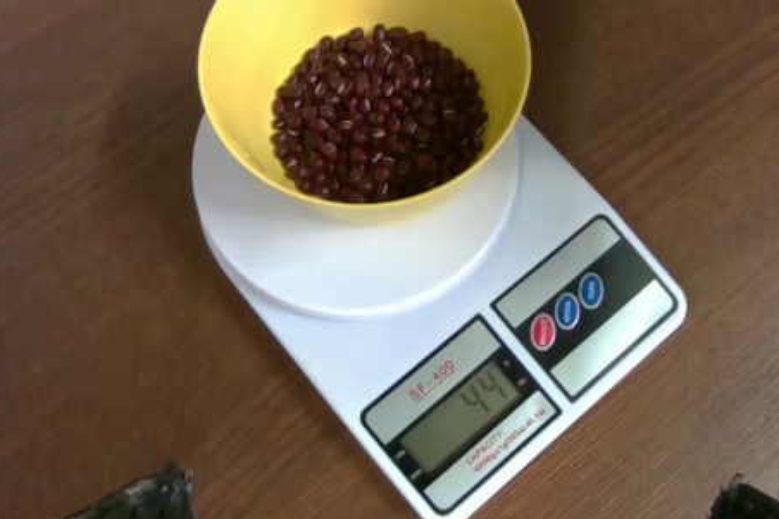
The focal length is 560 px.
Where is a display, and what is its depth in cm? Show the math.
Position in the image: (473, 406)
Edge pixels: (414, 457), (506, 379)
Size in the image = √((506 - 414)² + (457 - 379)²) = 121 px
Real size ≈ 5.1 cm
Depth = focal length · real size / size in the image = 560 · 5.1 / 121 = 23.6 cm
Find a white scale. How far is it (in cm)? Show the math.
Position in the image: (462, 319)
Edge pixels: (291, 356), (546, 140)
Size in the image = √((546 - 291)² + (356 - 140)²) = 334 px
Real size ≈ 15.1 cm
Depth = focal length · real size / size in the image = 560 · 15.1 / 334 = 25.3 cm
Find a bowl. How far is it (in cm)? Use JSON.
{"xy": [259, 31], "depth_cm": 21.9}
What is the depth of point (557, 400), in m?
0.242
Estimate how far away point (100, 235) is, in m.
0.273
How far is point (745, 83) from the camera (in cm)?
29.6
